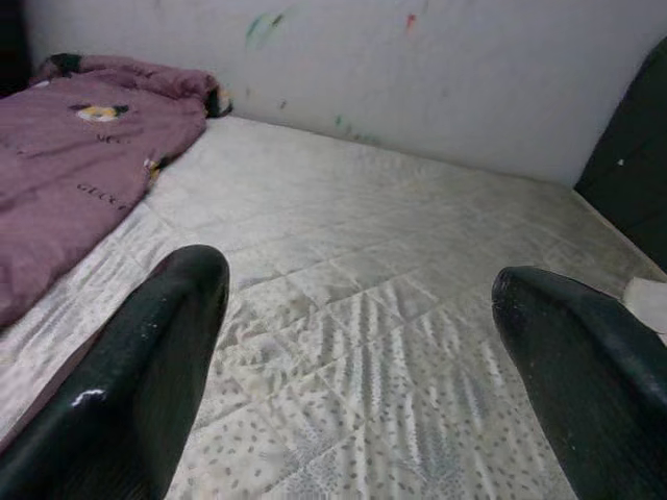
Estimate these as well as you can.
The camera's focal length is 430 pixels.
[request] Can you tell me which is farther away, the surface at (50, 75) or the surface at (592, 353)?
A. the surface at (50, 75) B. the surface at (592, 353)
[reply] A.
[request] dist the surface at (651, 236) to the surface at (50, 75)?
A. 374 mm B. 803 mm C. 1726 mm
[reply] C.
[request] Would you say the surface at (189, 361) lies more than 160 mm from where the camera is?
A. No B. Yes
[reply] A.
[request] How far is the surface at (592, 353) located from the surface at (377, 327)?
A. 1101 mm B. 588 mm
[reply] B.
